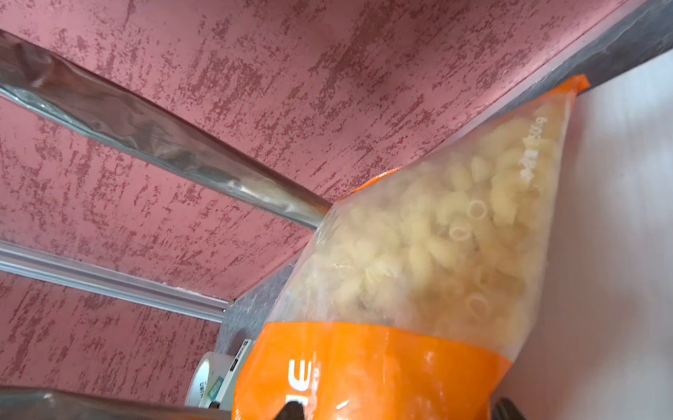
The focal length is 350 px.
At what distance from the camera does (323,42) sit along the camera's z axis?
1.019ft

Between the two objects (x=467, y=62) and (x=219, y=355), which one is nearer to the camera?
(x=467, y=62)

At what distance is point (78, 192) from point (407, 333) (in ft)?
1.805

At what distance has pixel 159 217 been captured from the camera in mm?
565

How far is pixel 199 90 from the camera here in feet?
1.203

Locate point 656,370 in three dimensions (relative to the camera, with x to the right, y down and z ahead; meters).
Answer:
(0.108, 0.051, 0.099)

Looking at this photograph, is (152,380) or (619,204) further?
(152,380)

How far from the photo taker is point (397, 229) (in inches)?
6.23

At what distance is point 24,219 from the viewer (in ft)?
1.980

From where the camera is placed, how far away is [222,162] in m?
0.262

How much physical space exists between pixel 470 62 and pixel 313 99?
15.5cm

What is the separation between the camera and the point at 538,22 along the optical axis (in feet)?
0.885

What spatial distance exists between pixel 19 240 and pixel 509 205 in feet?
2.606

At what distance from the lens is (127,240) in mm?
635

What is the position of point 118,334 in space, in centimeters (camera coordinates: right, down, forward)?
(-40.2, 22.3, 72.2)

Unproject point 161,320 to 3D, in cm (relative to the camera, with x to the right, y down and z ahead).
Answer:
(-34.8, 21.3, 77.1)

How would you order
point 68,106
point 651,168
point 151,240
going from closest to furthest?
point 651,168, point 68,106, point 151,240

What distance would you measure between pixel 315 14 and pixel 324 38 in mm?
20

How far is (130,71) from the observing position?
1.177ft

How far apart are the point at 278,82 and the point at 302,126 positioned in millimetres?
53

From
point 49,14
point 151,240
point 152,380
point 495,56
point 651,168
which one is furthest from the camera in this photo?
point 152,380

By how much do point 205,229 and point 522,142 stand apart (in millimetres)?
527
